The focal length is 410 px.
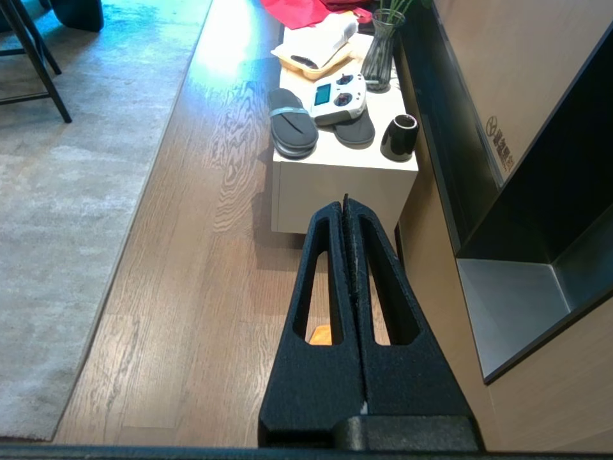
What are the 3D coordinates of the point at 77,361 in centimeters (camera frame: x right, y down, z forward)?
(-61.5, 35.1, 108.8)

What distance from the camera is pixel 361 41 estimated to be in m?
1.456

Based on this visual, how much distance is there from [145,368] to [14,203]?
78.2 centimetres

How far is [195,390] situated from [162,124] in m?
1.113

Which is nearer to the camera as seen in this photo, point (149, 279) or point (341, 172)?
point (341, 172)

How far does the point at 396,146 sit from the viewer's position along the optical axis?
3.499ft

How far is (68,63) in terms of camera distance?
6.234ft

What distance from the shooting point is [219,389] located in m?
1.083

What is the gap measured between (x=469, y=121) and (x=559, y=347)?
0.514 meters

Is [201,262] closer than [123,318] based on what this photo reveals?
No

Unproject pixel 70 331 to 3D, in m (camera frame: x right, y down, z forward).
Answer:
(-0.662, 0.283, 1.137)

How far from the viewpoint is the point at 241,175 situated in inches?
61.81

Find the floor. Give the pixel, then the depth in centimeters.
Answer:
(188, 287), 125.8 centimeters

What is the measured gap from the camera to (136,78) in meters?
1.876

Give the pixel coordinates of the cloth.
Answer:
(320, 333)

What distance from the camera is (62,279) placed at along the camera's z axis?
1230 millimetres

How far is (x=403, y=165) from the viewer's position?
1.085 metres

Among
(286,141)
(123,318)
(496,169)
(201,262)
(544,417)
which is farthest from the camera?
(201,262)

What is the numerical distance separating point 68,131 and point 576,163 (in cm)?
172.0
